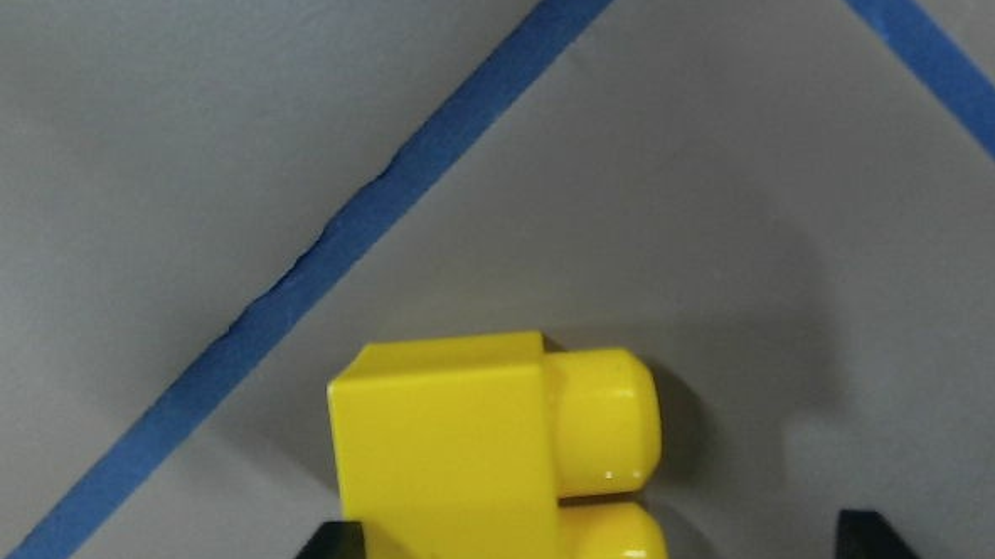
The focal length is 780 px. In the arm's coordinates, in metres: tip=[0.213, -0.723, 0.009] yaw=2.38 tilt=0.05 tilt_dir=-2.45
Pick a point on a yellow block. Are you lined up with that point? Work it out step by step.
Yellow block: at (490, 487)
Spot straight below the gripper: (603, 525)
Error right in the picture ≈ -0.021 m
Error up in the picture ≈ 0.017 m
Picture right, in the arm's axes = (cos(yaw), sin(yaw)) = (cos(2.38), sin(2.38)) = (-0.724, 0.690)
Picture up, in the arm's axes = (-sin(yaw), cos(yaw)) = (-0.690, -0.724)
Move = error right × picture right + error up × picture up = -0.021 × (-0.724, 0.690) + 0.017 × (-0.690, -0.724) = (0.003, -0.027) m
Target = tip + move = (0.213, -0.723) + (0.003, -0.027) = (0.216, -0.750) m
Distance to move = √(0.003² + (-0.027)²) = 0.027 m
Lined up (within 0.02 m)? 0.027 ≥ 0.02, so no
